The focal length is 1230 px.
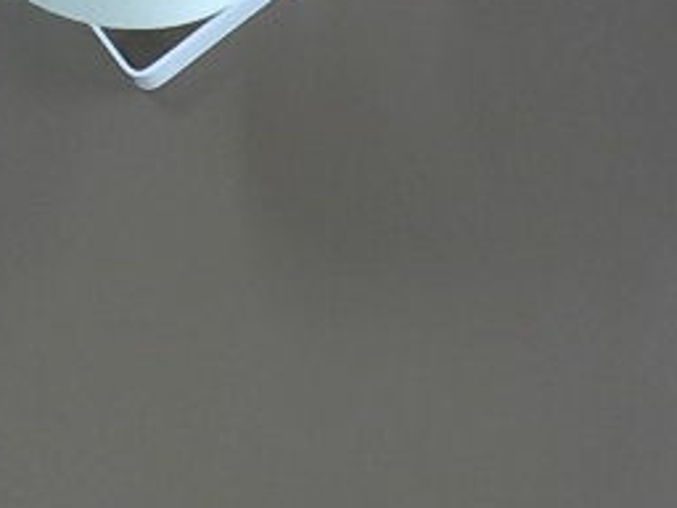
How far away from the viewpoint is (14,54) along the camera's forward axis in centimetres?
31.6

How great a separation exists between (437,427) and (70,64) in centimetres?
12.9

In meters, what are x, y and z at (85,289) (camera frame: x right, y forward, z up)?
(-0.063, 0.307, -0.009)

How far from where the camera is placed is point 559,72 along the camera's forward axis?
12.36 inches

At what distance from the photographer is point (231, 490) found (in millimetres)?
300

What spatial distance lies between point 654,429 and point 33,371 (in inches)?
6.09

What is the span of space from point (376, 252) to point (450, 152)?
3.1 centimetres

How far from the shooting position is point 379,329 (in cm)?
30.5

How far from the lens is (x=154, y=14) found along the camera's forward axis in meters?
0.241

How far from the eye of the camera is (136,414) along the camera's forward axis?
0.993ft

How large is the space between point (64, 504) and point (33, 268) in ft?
0.194

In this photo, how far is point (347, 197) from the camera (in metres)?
0.310

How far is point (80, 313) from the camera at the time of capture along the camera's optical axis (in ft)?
1.006

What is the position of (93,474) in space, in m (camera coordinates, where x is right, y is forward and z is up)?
(-0.060, 0.301, -0.055)

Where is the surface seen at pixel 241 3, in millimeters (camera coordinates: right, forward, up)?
(-24, 312, 61)

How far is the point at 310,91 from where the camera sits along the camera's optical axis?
31.4 centimetres

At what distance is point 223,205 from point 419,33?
0.215 feet
